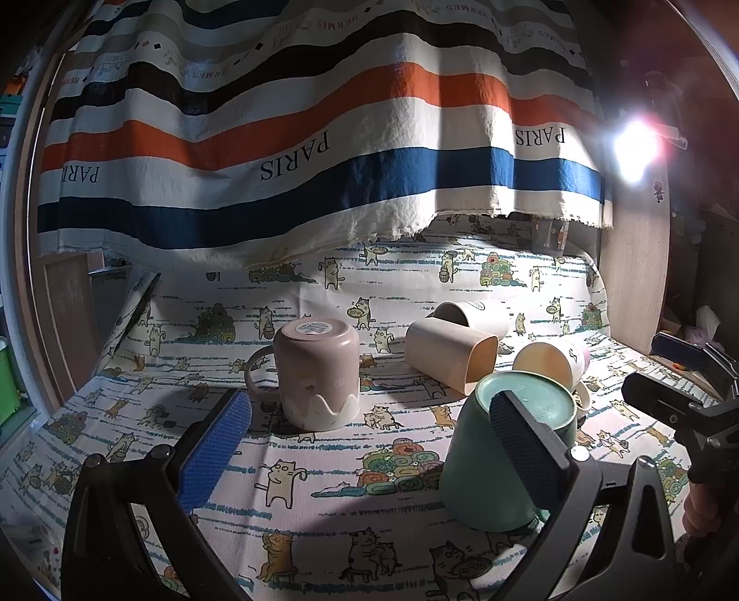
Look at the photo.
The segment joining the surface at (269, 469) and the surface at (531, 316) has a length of 20 inches.
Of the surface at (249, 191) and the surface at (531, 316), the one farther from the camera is the surface at (531, 316).
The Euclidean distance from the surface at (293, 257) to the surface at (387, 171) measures 6 inches.
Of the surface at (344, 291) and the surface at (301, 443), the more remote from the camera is the surface at (344, 291).
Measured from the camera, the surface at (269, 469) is 8 inches away.
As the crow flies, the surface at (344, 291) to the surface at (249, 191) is 9 inches.
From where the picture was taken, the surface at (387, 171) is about 13 inches away.
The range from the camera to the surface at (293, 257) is 14 inches.
